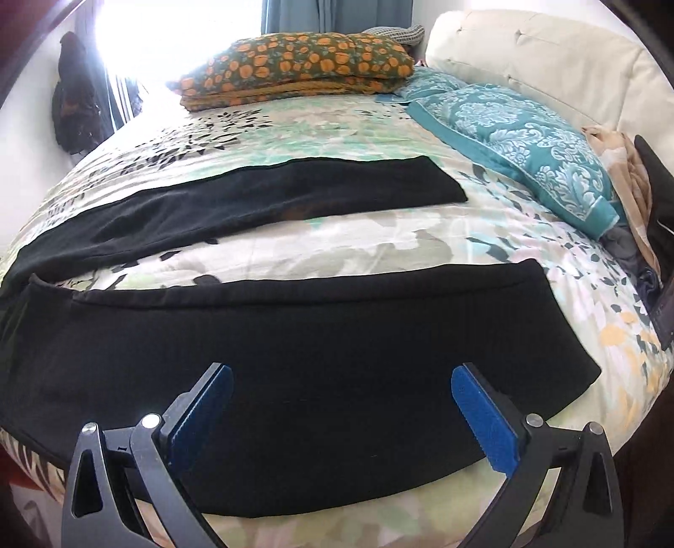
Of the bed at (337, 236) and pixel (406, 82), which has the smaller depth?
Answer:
That's the bed at (337, 236).
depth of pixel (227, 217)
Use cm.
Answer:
Roughly 26.4 centimeters from the viewpoint.
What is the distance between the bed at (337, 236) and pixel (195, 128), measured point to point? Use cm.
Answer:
approx 70.9 centimeters
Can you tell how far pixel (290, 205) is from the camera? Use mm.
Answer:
Looks like 274 millimeters.
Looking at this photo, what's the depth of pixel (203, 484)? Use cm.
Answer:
Close to 9.8 centimeters.
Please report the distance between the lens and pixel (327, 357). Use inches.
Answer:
Estimated at 6.0 inches.
